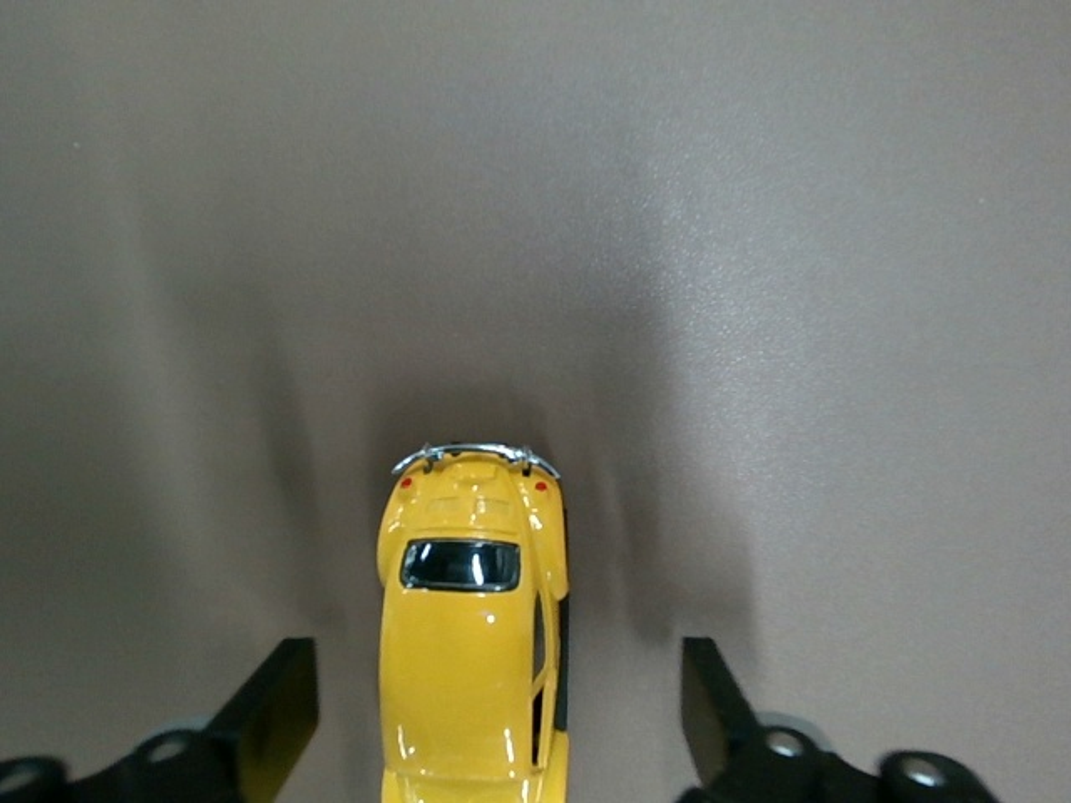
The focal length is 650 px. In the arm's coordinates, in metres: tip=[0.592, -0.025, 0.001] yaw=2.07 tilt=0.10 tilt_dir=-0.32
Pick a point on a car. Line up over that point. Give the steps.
Car: at (474, 643)
Going straight down, the gripper lands at: (499, 653)
Gap right in the image ≈ -0.002 m
Gap up in the image ≈ 0.017 m
Image right, in the arm's axes = (cos(yaw), sin(yaw)) = (cos(2.07), sin(2.07)) = (-0.479, 0.878)
Image up, in the arm's axes = (-sin(yaw), cos(yaw)) = (-0.878, -0.479)
Move = gap right × image right + gap up × image up = -0.002 × (-0.479, 0.878) + 0.017 × (-0.878, -0.479) = (-0.014, -0.010) m
New position = tip + move = (0.592, -0.025) + (-0.014, -0.010) = (0.578, -0.035) m
Length of the move = √((-0.014)² + (-0.010)²) = 0.017 m
Lined up to begin with (within 0.02 m)? 0.017 < 0.02, so yes
